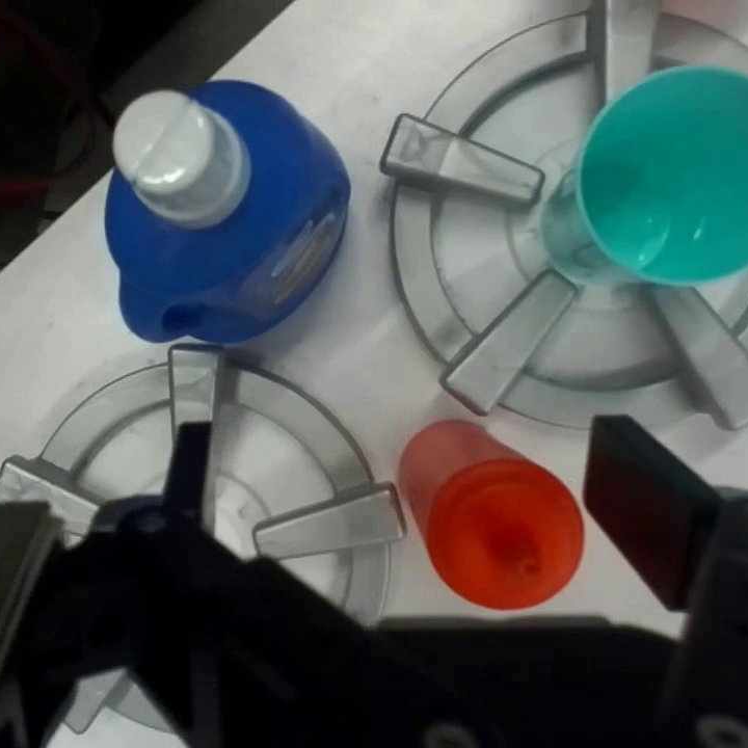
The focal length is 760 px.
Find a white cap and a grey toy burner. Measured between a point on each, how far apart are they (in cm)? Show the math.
White cap: pixel (181, 152), depth ≈ 14.1 cm
Grey toy burner: pixel (555, 349), depth ≈ 24.4 cm
Offset across the image ≈ 11.3 cm
Depth offset = 24.4 − 14.1 = 10.3 cm
Distance = √(offset across the image² + depth offset²) = √(11.3² + 10.3²) = 15.3 cm
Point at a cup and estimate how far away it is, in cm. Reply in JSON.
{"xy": [674, 206], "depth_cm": 21.0}
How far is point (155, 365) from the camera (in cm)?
26.9
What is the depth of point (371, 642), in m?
0.08
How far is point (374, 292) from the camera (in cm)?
26.0
